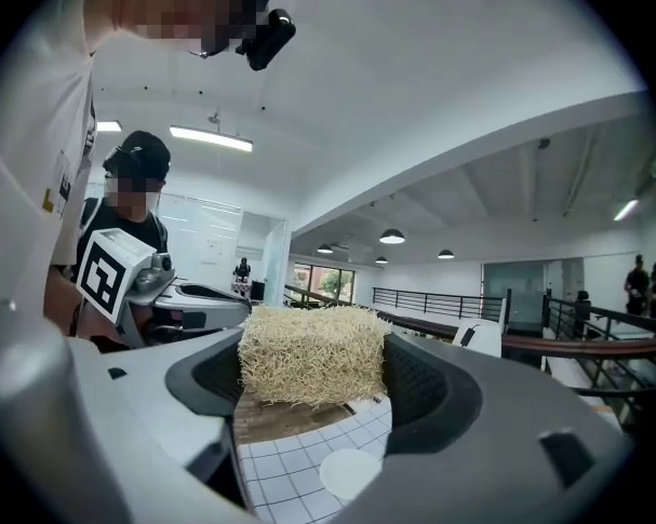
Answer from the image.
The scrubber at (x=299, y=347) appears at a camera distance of 0.07 m.
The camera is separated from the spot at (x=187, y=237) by 2.40 m.
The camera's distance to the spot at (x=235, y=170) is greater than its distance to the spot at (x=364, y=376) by 2.71 m.
